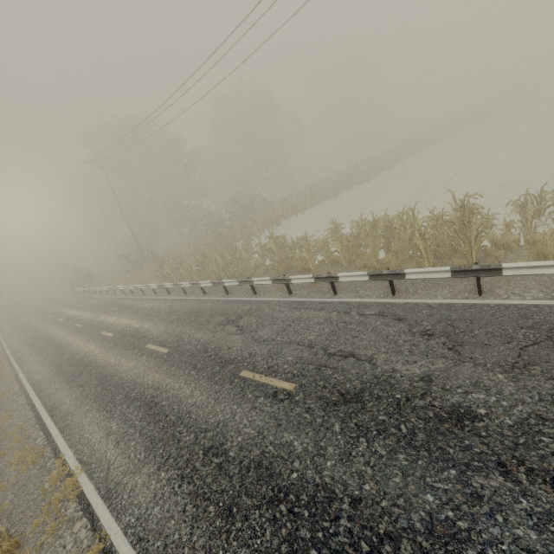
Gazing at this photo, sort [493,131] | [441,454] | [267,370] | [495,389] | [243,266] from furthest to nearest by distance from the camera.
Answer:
1. [493,131]
2. [243,266]
3. [267,370]
4. [495,389]
5. [441,454]

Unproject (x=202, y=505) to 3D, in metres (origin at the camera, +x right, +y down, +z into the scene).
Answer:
(-1.24, 3.77, 4.58)

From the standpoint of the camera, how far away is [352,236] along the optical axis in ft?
41.5

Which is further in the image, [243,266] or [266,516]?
[243,266]

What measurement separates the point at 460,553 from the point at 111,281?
3463cm

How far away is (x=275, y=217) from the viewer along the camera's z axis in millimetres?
24828

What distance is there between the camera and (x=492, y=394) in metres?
4.34

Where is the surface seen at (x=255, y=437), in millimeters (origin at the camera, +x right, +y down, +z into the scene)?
(-406, 3073, 5301)

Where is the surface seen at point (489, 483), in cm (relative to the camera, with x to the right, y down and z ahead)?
(261, 254, 340)

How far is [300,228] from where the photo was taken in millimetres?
23406

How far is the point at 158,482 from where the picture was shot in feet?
17.4

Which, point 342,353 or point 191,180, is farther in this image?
point 191,180

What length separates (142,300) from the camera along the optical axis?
60.0 feet

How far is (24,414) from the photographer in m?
10.5

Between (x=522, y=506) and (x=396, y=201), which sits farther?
(x=396, y=201)

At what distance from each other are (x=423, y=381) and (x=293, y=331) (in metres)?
3.75

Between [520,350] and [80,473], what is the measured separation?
9349mm

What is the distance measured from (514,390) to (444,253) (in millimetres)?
5373

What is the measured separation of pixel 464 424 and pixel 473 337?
2.06m

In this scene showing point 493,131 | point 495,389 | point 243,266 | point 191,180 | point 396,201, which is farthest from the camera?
point 191,180

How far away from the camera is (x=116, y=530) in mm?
4828
